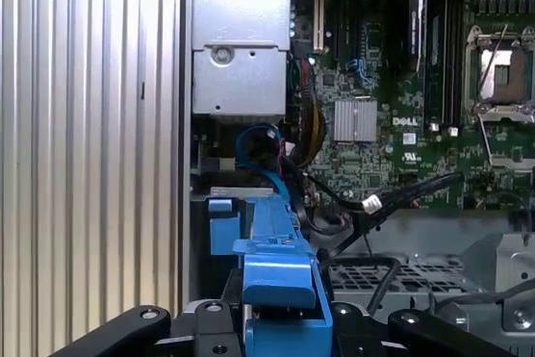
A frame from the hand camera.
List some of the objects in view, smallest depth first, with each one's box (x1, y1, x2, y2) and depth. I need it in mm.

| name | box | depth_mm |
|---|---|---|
| black cable bundle | [320, 172, 464, 267] | 237 |
| black cable bundle | [304, 173, 364, 212] | 290 |
| black cable bundle | [289, 59, 326, 168] | 329 |
| blue cable | [236, 124, 291, 202] | 329 |
| black cable bundle | [282, 156, 347, 236] | 331 |
| blue cable | [345, 58, 371, 85] | 387 |

